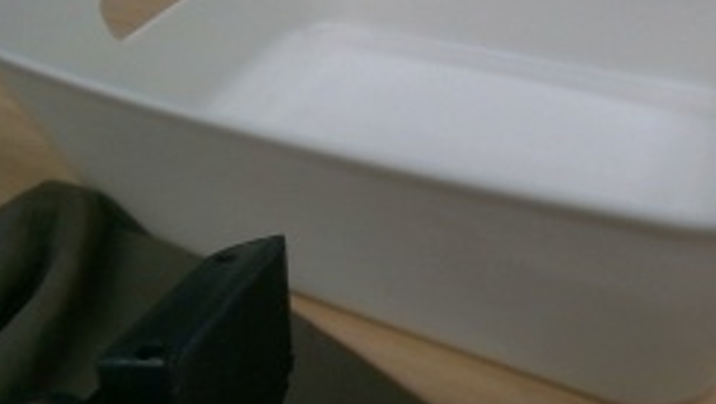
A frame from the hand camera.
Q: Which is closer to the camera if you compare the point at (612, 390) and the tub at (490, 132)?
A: point at (612, 390)
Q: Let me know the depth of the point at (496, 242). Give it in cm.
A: 14.9
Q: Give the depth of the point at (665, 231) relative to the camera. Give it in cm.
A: 12.1
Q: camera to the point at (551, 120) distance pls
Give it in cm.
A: 29.6
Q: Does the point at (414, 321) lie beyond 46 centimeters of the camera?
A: No
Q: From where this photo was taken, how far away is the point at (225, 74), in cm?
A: 34.6
